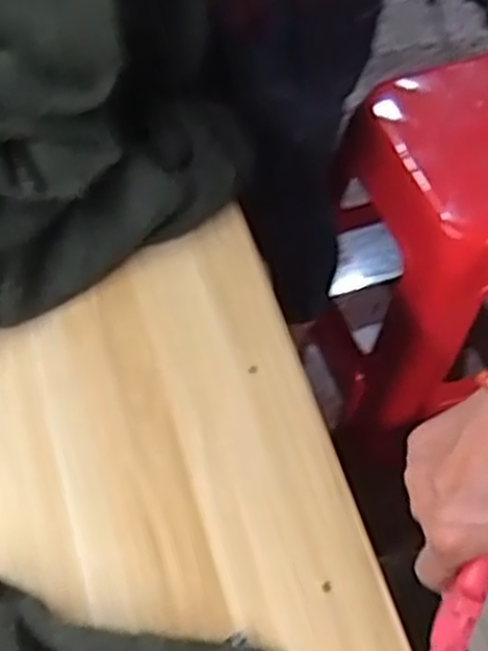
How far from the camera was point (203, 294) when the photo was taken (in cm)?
69.0

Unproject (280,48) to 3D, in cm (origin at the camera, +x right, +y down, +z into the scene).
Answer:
(3.1, -25.5, 80.7)

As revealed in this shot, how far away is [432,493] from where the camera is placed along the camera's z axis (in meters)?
0.435

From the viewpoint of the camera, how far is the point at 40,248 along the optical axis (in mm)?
647

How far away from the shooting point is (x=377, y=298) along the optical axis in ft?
5.026

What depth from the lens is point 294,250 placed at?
1077 mm

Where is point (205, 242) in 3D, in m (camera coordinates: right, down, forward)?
(-0.035, -0.069, 0.718)

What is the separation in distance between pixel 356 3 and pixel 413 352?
1.496 ft

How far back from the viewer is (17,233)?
63.3 cm

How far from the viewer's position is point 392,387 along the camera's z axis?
1173mm

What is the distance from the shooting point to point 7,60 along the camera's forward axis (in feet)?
2.138

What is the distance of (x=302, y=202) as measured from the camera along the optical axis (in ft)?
3.273

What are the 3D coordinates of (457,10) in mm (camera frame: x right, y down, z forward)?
(455, -671, 1911)
